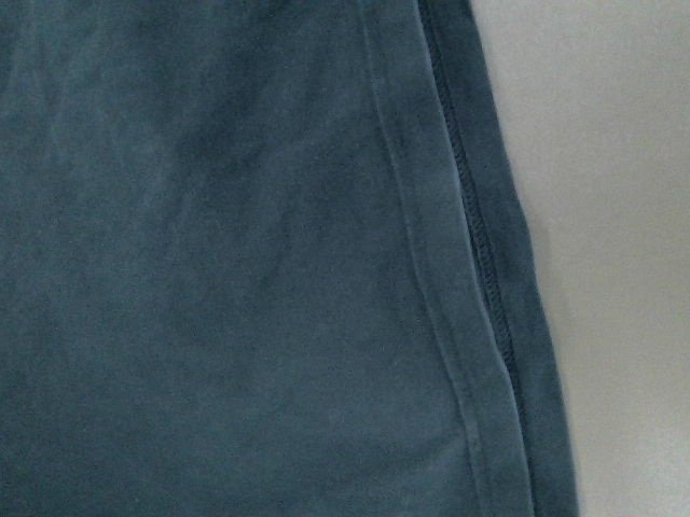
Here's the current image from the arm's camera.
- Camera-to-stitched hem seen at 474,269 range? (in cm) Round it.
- 19 cm.
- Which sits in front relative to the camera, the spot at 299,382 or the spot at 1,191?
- The spot at 299,382.
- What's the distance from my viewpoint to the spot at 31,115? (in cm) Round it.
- 23 cm.
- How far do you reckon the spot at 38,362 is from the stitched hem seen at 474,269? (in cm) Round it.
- 22 cm.
